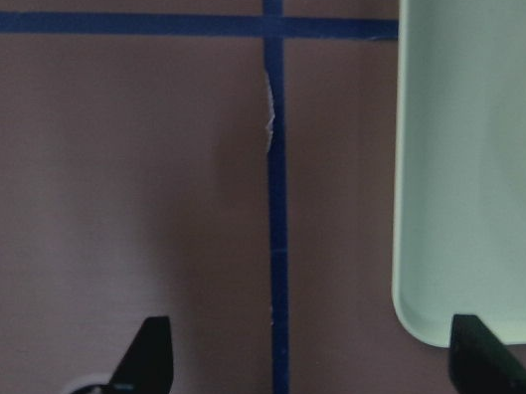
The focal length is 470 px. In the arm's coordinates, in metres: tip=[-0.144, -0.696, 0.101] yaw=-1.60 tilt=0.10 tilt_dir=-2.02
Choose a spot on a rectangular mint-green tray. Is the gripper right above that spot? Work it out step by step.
Rectangular mint-green tray: pixel (490, 205)
Going straight down, the gripper lands at: (285, 242)
Gap right in the image ≈ 0.113 m
Gap up in the image ≈ 0.017 m
Image right, in the arm's axes = (cos(yaw), sin(yaw)) = (cos(-1.60), sin(-1.60)) = (-0.029, -1.000)
Image up, in the arm's axes = (-sin(yaw), cos(yaw)) = (1.000, -0.029)
Move = gap right · image right + gap up · image up = 0.113 · (-0.029, -1.000) + 0.017 · (1.000, -0.029) = (0.014, -0.113) m
New position = tip + move = (-0.144, -0.696) + (0.014, -0.113) = (-0.130, -0.809) m
Distance to move = √(0.014² + (-0.113)²) = 0.114 m
Lined up (within 0.02 m)? 0.114 ≥ 0.02, so no
